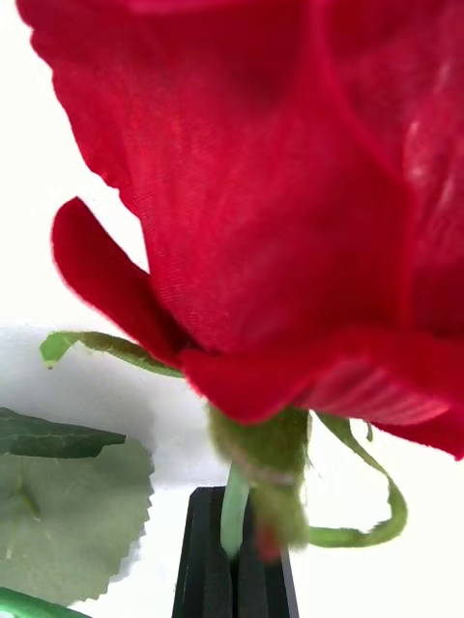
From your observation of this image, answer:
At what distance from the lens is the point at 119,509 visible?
11.8 cm

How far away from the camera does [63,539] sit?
121mm

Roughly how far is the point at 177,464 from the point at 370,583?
70 millimetres

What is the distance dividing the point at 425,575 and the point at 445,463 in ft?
0.126

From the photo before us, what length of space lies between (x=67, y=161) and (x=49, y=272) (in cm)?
2.9

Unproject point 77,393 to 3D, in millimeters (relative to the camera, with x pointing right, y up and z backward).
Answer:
(-43, -24, -110)

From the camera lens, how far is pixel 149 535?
120mm

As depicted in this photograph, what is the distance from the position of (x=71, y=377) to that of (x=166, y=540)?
0.199 ft

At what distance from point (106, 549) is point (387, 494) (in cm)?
9.0

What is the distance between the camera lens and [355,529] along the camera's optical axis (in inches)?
4.39

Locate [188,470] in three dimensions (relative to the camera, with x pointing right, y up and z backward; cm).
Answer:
(-1.2, -4.8, -11.2)

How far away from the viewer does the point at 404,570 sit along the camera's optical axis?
0.370 feet

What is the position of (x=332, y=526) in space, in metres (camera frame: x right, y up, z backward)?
(0.031, -0.065, -0.112)

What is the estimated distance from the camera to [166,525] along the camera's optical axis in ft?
0.388

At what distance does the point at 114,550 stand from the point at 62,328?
0.248 feet

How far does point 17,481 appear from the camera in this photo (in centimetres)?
11.6

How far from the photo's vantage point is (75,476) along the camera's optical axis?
4.56 inches

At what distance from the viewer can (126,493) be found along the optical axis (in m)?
0.117
